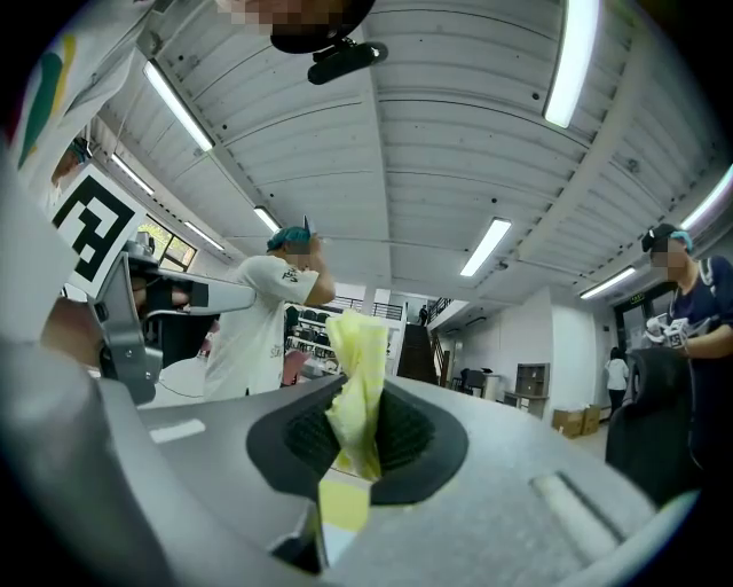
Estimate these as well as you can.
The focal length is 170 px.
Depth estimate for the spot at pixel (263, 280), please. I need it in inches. 22.5 in.
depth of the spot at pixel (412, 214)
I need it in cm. 213.2 cm.
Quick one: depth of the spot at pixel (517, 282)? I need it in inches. 107.1 in.
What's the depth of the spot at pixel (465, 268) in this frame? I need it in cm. 224.4 cm.
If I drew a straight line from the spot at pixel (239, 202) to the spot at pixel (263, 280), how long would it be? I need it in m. 2.918 m.
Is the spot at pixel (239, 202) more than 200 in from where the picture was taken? Nope.
